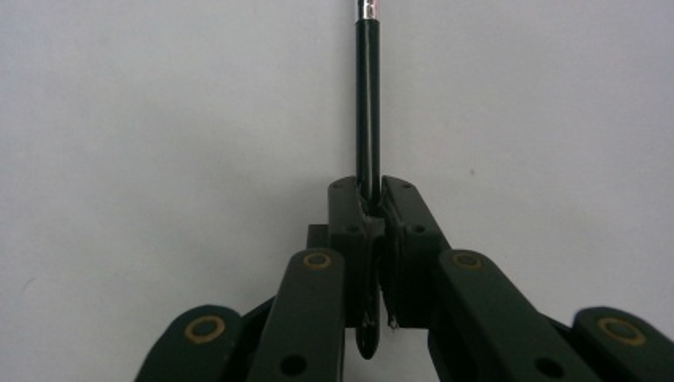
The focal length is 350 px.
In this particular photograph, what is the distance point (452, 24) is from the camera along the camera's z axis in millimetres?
119

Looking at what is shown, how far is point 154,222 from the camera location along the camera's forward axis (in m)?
0.125

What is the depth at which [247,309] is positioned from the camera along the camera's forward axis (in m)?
0.121

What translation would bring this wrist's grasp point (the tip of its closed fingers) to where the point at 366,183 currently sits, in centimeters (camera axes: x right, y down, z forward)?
(0.0, -0.8, -1.5)

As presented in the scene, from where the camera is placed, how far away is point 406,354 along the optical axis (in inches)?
4.52

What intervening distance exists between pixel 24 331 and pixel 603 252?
8.11 inches

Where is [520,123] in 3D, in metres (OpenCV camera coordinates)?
(0.062, -0.023, 0.116)

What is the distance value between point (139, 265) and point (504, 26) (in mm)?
154

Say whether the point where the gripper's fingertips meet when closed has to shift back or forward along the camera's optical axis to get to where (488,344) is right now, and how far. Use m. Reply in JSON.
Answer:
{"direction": "back", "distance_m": 0.063}

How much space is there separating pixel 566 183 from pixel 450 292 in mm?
79

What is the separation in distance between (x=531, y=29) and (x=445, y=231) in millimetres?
75

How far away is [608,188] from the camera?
11.3 centimetres

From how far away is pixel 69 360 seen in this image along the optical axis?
4.95 inches

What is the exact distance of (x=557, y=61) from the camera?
0.116 meters

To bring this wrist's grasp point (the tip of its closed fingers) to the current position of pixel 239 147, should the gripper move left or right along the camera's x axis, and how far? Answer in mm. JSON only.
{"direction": "left", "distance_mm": 44}

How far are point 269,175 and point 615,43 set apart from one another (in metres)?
0.125

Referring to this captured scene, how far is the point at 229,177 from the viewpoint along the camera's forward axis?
0.123m

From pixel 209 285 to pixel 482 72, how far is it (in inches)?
4.76

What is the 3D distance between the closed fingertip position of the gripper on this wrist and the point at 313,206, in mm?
19

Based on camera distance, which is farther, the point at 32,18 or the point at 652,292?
the point at 32,18

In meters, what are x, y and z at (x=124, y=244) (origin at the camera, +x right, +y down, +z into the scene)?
(-0.077, 0.020, 0.125)

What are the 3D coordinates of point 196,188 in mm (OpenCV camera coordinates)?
(-50, -1, 124)

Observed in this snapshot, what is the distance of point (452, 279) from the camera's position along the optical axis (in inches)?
2.50
